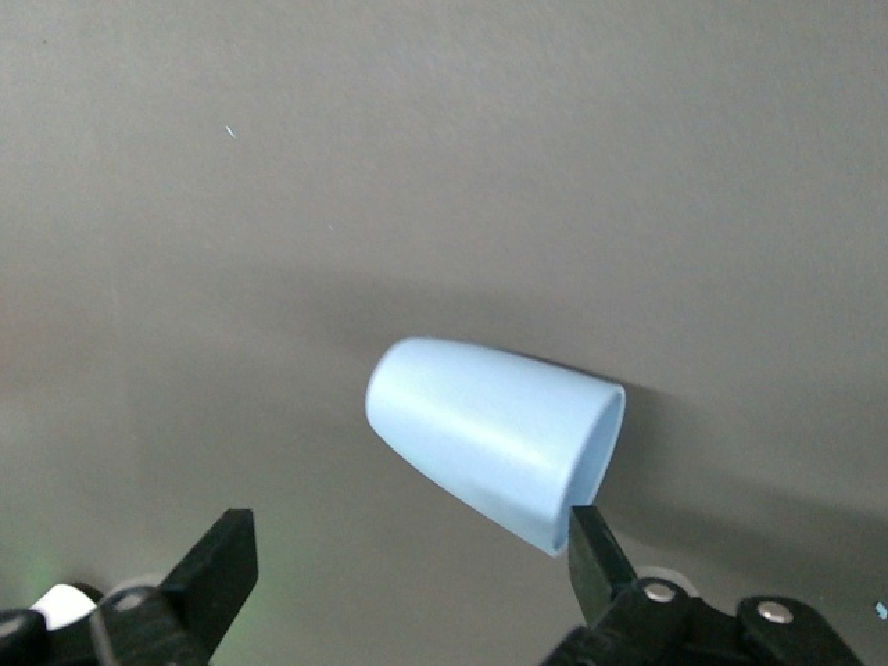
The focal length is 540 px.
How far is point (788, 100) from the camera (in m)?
0.20
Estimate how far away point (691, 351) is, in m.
0.24
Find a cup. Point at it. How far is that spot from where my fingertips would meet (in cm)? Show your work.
Where the fingertips would meet: at (414, 542), depth ≈ 16.4 cm
Cup: at (487, 436), depth ≈ 21.4 cm
Ahead = object depth - fingertip depth = 21.4 - 16.4 = 5.0 cm
Right of the fingertips ≈ 2.6 cm
Down from the fingertips ≈ -2.4 cm
Total distance = √(ahead² + right² + down²) = √(5.0² + 2.6² + (-2.4)²) = 6.1 cm
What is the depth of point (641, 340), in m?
0.25
